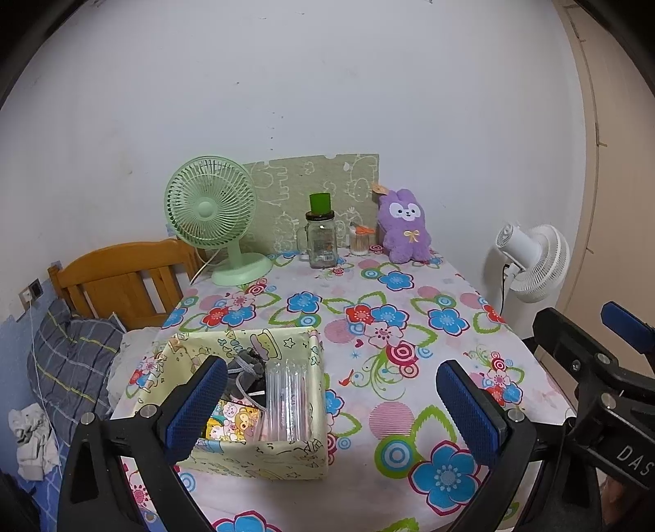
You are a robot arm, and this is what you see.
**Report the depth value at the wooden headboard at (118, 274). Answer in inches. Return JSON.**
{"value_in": 27.7}

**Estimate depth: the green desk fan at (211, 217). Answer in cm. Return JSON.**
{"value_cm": 47.5}

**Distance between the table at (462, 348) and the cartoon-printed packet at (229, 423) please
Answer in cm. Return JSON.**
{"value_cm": 35.8}

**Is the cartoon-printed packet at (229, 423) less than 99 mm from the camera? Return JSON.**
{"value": false}

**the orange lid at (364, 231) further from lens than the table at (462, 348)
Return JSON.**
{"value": true}

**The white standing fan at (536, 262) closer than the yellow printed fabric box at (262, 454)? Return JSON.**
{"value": false}

